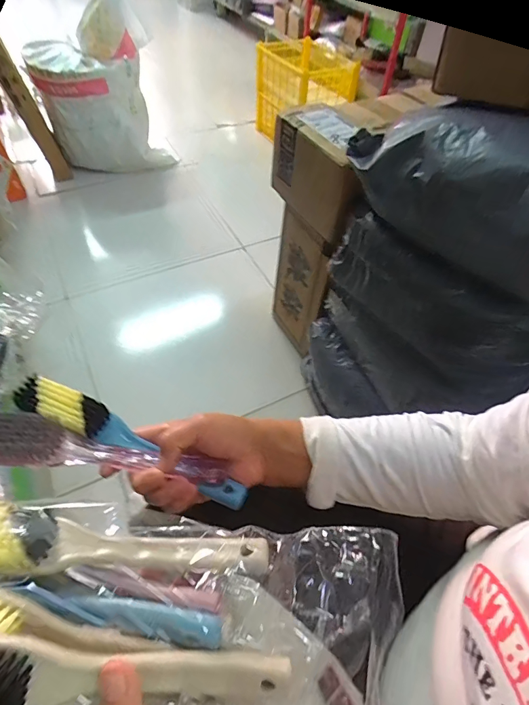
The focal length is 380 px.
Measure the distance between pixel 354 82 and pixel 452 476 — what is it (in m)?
2.180

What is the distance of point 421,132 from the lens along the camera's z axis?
1.617ft

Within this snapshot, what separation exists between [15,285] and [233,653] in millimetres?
1129

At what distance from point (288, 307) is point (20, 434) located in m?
0.816

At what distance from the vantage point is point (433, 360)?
0.563 meters

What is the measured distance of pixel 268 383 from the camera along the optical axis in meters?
1.507

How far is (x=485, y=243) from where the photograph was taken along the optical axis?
43.6 cm

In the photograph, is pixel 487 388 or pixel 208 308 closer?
pixel 487 388

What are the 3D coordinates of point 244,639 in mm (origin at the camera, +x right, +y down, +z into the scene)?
(-12, 179, 239)

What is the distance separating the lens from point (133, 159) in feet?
5.262

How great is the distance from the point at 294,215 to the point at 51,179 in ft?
4.499

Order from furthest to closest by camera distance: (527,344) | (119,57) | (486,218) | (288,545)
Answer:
(119,57), (527,344), (486,218), (288,545)

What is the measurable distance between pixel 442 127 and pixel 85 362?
1.294 m

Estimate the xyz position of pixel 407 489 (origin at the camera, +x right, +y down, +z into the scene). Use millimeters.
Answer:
(134, 128, 359)

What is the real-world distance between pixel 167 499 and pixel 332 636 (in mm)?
167

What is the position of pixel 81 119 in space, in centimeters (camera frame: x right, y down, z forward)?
(-71.8, -91.2, 150.1)

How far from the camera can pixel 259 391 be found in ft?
5.041

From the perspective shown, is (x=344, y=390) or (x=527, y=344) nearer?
(x=527, y=344)

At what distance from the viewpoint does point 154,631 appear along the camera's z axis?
23.6 centimetres

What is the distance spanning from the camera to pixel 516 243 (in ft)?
1.351

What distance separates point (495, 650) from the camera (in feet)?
0.707

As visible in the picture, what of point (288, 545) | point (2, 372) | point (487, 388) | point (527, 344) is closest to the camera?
point (288, 545)

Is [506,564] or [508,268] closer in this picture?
[506,564]
